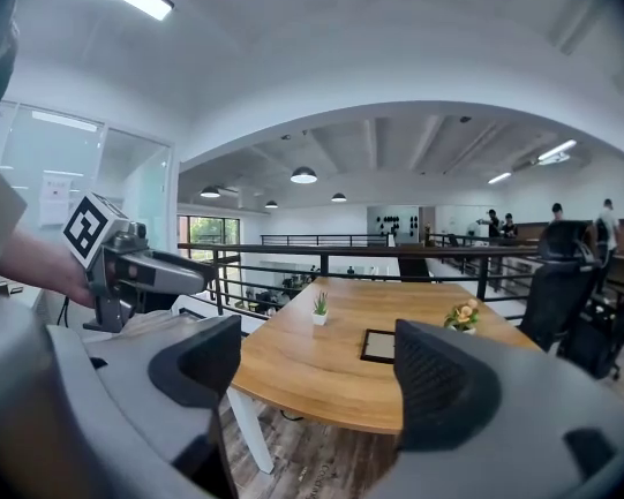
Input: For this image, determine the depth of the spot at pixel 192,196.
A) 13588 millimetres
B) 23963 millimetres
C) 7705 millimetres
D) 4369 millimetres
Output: D
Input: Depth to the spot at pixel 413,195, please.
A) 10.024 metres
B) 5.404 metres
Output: B
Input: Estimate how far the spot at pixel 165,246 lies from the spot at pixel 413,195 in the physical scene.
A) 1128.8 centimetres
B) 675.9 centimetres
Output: B
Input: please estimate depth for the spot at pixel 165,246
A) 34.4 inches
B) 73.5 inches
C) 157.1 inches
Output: B
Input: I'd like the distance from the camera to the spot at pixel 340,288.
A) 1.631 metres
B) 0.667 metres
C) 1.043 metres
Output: C
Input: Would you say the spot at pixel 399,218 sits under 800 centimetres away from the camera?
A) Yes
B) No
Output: A
